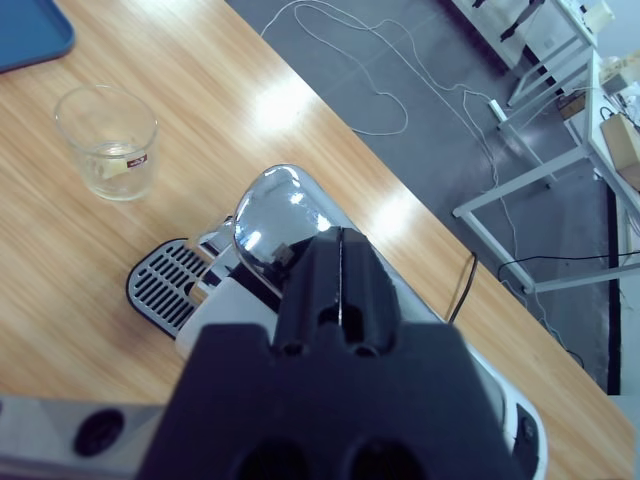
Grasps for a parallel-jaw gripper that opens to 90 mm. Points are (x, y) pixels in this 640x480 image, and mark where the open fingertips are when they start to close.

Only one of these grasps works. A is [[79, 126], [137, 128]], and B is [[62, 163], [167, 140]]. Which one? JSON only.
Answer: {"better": "B", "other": "too_narrow"}

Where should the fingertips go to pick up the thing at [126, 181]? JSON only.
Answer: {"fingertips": [[48, 125], [163, 130]]}

